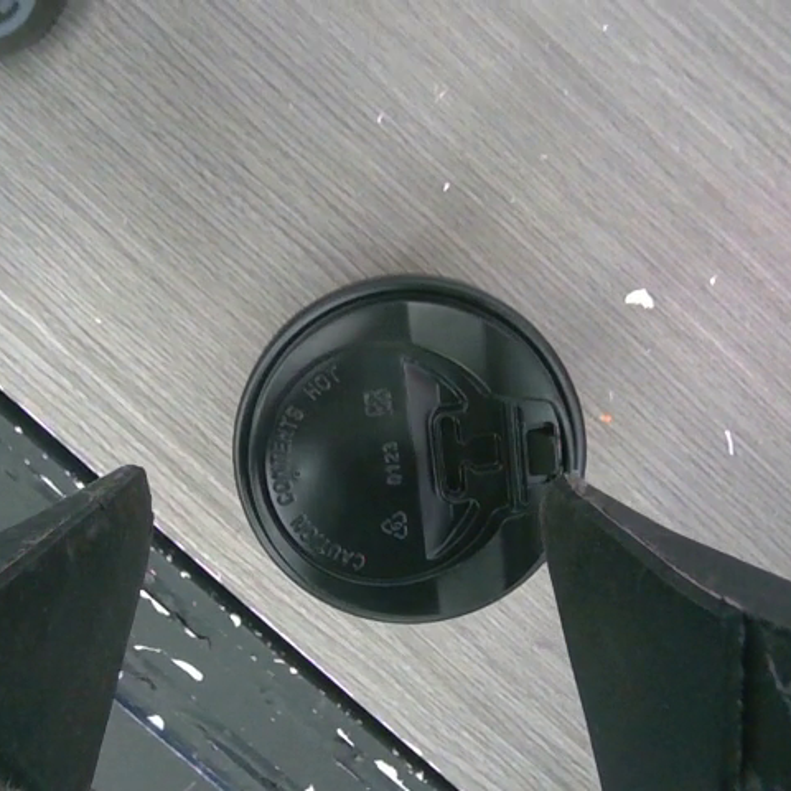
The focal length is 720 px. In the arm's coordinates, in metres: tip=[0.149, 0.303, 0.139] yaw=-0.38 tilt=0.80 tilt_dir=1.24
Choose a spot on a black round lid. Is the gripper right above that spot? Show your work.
Black round lid: pixel (409, 419)
Where the gripper would land: (350, 472)
Gap right in the picture ≈ 0.014 m
Gap up in the picture ≈ 0.013 m
Picture right, in the arm's axes = (cos(yaw), sin(yaw)) = (cos(-0.38), sin(-0.38)) = (0.929, -0.371)
Picture up, in the arm's axes = (-sin(yaw), cos(yaw)) = (0.371, 0.929)
Move = gap right × picture right + gap up × picture up = 0.014 × (0.929, -0.371) + 0.013 × (0.371, 0.929) = (0.018, 0.007) m
New position = tip + move = (0.149, 0.303) + (0.018, 0.007) = (0.167, 0.310) m
Distance to move = √(0.018² + 0.007²) = 0.019 m
Lined up (within 0.02 m)? 0.019 < 0.02, so yes
